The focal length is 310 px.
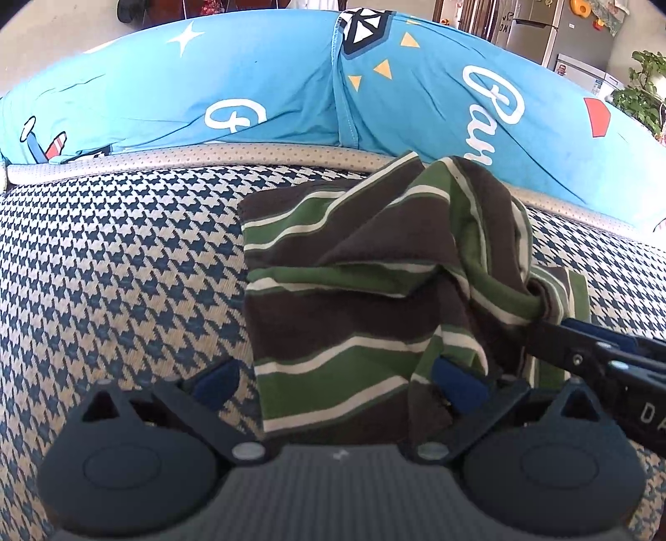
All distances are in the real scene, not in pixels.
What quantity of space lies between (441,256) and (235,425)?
0.15m

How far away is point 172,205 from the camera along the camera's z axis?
0.25 meters

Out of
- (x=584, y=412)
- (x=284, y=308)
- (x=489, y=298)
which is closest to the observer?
(x=584, y=412)

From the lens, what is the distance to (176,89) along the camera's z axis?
273 millimetres

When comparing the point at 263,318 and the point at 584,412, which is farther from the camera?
the point at 263,318

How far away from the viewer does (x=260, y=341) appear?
0.17m

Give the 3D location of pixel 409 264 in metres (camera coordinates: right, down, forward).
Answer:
(0.038, -0.013, 0.168)

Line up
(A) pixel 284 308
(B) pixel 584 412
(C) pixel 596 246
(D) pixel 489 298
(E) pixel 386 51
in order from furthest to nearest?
1. (C) pixel 596 246
2. (E) pixel 386 51
3. (A) pixel 284 308
4. (D) pixel 489 298
5. (B) pixel 584 412

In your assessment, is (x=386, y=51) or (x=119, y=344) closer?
(x=119, y=344)

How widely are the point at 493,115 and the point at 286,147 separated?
236 millimetres

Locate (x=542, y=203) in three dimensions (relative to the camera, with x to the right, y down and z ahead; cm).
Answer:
(24.6, -10.2, 30.9)

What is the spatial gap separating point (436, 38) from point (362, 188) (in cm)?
21.4

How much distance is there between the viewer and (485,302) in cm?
15.9

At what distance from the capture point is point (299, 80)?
0.894 ft

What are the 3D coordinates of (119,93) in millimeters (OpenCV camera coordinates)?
(-286, -251, 265)

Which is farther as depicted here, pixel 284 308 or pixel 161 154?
pixel 161 154

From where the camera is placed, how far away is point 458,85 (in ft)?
0.88

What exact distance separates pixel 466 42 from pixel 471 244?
267 mm

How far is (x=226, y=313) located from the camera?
192 mm

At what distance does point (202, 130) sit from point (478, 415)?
1.227ft

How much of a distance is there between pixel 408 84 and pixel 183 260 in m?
0.28

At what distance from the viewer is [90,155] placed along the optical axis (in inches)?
11.73

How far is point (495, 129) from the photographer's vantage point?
0.29 m
